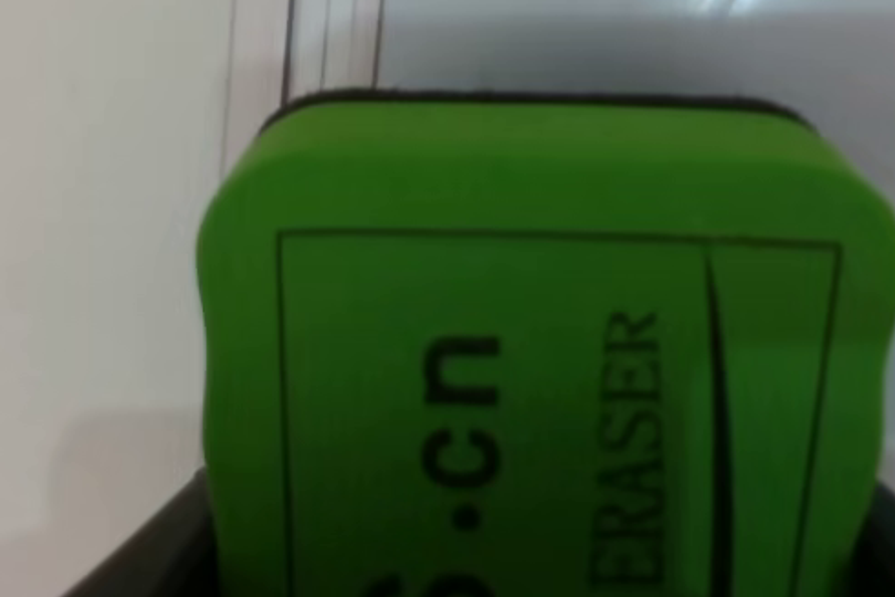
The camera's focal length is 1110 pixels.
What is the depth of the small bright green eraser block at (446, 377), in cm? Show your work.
Physical size ≈ 5.5 cm
Opposite edges: (207, 377), (883, 377)
Apparent size = 883 − 207 = 676 px
Distance = focal length × physical size / apparent size = 1110 × 5.5 / 676 = 9.0 cm
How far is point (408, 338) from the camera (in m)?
0.089
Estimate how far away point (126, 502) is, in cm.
15.5
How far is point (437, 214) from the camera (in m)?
0.087
